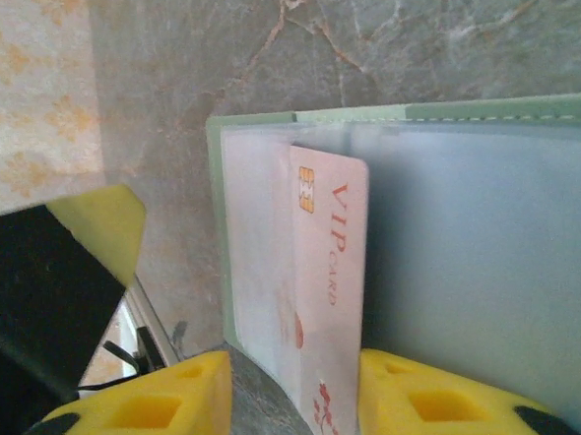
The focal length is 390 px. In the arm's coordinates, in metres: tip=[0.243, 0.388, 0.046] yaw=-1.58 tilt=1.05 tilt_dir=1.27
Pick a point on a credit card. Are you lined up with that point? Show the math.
Credit card: pixel (328, 284)
Where the gripper would land if lowered vertically: (332, 353)
Error right in the image ≈ -0.002 m
Error up in the image ≈ 0.018 m
Image right, in the arm's axes = (cos(yaw), sin(yaw)) = (cos(-1.58), sin(-1.58)) = (-0.009, -1.000)
Image up, in the arm's axes = (-sin(yaw), cos(yaw)) = (1.000, -0.009)
Move = error right · image right + error up · image up = -0.002 · (-0.009, -1.000) + 0.018 · (1.000, -0.009) = (0.018, 0.002) m
New position = tip + move = (0.243, 0.388) + (0.018, 0.002) = (0.261, 0.390) m
Distance to move = √(0.018² + 0.002²) = 0.018 m
Lined up (within 0.02 m)? 0.018 < 0.02, so yes
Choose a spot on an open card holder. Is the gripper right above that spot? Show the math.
Open card holder: pixel (416, 113)
Where the gripper would land if lowered vertically: (332, 353)
Error right in the image ≈ 0.010 m
Error up in the image ≈ 0.060 m
Image right, in the arm's axes = (cos(yaw), sin(yaw)) = (cos(-1.58), sin(-1.58)) = (-0.009, -1.000)
Image up, in the arm's axes = (-sin(yaw), cos(yaw)) = (1.000, -0.009)
Move = error right · image right + error up · image up = 0.010 · (-0.009, -1.000) + 0.060 · (1.000, -0.009) = (0.060, -0.011) m
New position = tip + move = (0.243, 0.388) + (0.060, -0.011) = (0.303, 0.377) m
Distance to move = √(0.060² + (-0.011)²) = 0.061 m
Lined up (within 0.02 m)? 0.061 ≥ 0.02, so no
